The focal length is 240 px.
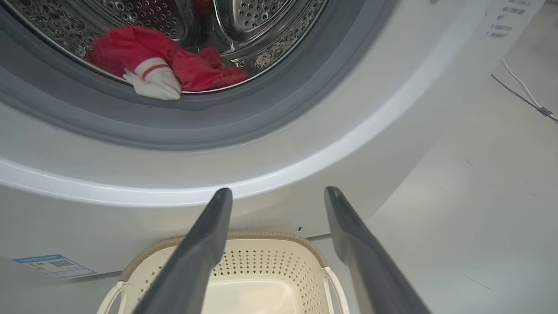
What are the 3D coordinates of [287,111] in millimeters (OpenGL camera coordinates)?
(9, 47, -246)

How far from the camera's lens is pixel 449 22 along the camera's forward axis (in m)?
0.192

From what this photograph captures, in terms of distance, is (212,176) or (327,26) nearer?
(327,26)

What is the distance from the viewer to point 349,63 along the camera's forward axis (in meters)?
0.215

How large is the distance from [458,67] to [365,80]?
3.31 inches

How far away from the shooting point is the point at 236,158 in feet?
0.917

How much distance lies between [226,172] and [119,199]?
12.2 cm

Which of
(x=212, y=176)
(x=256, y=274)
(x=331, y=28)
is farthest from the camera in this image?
(x=256, y=274)

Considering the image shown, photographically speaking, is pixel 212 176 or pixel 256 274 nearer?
pixel 212 176

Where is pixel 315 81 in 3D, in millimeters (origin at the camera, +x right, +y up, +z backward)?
(34, 71, -223)

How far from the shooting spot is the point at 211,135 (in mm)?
257

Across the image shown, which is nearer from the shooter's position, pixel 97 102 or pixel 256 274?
pixel 97 102

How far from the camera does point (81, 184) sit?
0.243 m

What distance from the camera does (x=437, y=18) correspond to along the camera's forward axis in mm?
192

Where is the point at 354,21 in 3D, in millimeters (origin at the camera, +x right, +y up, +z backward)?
(59, 105, -185)

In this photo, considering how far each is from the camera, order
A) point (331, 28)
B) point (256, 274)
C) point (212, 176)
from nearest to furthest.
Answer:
point (331, 28) < point (212, 176) < point (256, 274)

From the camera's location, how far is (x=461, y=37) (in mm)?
194

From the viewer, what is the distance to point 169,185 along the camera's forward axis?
280 mm

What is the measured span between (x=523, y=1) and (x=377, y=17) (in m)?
0.116

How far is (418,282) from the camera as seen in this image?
51.2cm

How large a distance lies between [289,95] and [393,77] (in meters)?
0.102

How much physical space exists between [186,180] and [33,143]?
0.144 metres

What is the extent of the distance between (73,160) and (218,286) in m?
0.303
